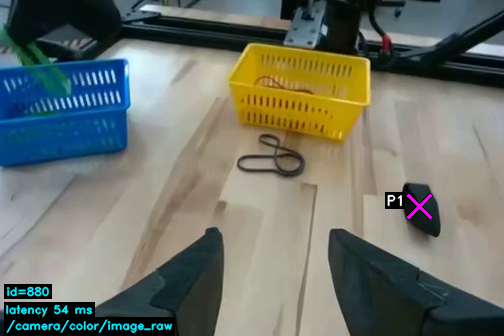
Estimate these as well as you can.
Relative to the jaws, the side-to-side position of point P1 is 5.3 inches right.
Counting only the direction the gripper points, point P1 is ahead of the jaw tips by 6.3 inches.
